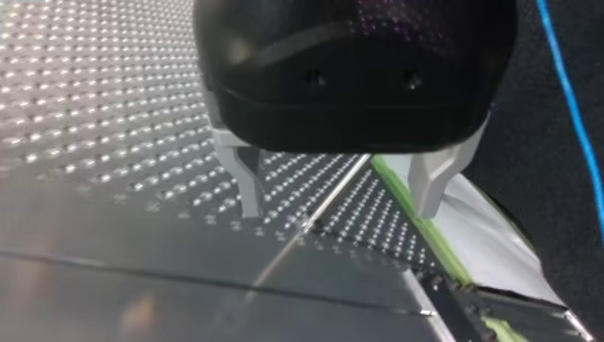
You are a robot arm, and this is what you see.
(1) Would the point at 557,317 be more than 10 inches from the camera in this shot?
Options: Yes | No
Solution: Yes
(2) Please determine whether the point at 298,260 is closer to the camera than the point at 94,235.
Options: Yes | No
Solution: No
(3) Hey, which is nearer the camera, the point at 467,271 or the point at 322,267?
Options: the point at 467,271 | the point at 322,267
Solution: the point at 322,267
(4) Next: the point at 245,318 or the point at 148,56, which is closer to the camera?
Options: the point at 245,318 | the point at 148,56
Solution: the point at 245,318
